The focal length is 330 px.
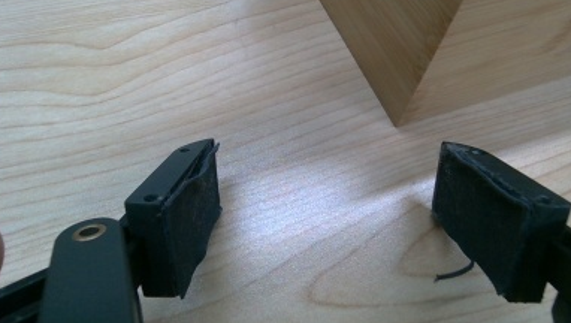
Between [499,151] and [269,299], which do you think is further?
[499,151]

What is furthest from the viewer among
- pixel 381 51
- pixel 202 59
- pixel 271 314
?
pixel 202 59

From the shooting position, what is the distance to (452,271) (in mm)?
94

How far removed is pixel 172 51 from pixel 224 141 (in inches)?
1.97

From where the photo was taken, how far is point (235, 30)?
14.0 cm

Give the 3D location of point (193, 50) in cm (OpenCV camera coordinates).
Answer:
(-3.8, -4.6, 13.5)

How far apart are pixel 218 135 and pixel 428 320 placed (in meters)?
0.087

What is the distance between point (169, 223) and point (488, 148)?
0.353 feet

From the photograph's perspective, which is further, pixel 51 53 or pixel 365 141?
pixel 51 53

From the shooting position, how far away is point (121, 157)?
0.366ft

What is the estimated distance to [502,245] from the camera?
0.066 m

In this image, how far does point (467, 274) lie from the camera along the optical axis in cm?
9.3

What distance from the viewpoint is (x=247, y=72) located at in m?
0.129

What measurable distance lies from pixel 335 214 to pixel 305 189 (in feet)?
0.041

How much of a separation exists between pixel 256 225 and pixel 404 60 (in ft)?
0.225

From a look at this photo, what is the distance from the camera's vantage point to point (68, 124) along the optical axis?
0.118m

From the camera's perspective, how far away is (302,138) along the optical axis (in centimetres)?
11.5

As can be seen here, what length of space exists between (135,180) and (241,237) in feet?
0.134

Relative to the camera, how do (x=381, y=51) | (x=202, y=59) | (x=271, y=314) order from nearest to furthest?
1. (x=271, y=314)
2. (x=381, y=51)
3. (x=202, y=59)

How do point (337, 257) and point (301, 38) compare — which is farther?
point (301, 38)

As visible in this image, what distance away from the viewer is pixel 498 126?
11.7cm

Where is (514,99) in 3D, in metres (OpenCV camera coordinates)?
(0.089, -0.024, 0.122)

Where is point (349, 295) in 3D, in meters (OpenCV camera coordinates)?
(0.018, 0.038, 0.091)
